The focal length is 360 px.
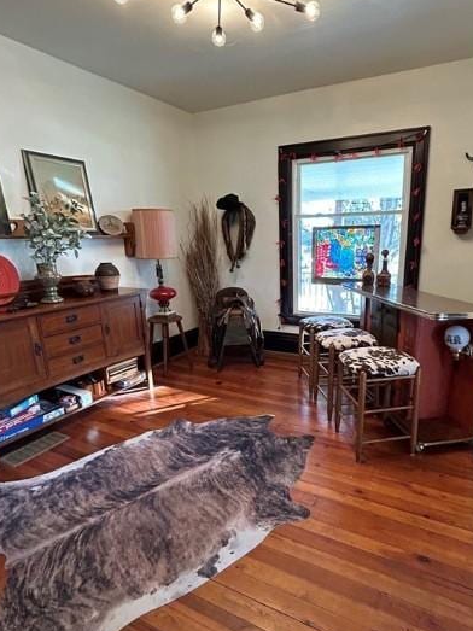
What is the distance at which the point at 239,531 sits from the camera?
1.66 m

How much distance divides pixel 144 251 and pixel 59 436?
70.0 inches

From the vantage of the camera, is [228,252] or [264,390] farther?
[228,252]

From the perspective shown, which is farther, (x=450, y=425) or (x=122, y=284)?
(x=122, y=284)

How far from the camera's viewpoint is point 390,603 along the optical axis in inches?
49.2

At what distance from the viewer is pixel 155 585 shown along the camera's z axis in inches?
56.6

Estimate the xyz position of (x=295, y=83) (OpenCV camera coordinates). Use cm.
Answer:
(58, -218, 354)

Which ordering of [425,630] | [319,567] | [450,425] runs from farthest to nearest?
[450,425], [319,567], [425,630]

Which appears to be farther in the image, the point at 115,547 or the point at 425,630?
the point at 115,547

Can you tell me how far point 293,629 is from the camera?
3.96 feet

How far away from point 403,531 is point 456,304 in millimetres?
1360

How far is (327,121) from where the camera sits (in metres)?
3.64

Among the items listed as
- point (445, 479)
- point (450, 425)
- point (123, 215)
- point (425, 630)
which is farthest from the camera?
point (123, 215)

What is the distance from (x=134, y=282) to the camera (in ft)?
13.0

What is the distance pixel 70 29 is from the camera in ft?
8.98

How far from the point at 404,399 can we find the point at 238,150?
3.23 meters

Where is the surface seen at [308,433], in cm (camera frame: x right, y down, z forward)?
(52, 85, 248)

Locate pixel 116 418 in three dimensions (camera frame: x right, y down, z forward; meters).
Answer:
(-0.92, 0.83, 2.92)

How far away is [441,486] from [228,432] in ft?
4.52

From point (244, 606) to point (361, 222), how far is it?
337cm

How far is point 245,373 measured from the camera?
148 inches

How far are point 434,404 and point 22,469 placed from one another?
2.73 meters

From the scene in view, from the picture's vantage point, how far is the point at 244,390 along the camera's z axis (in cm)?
331
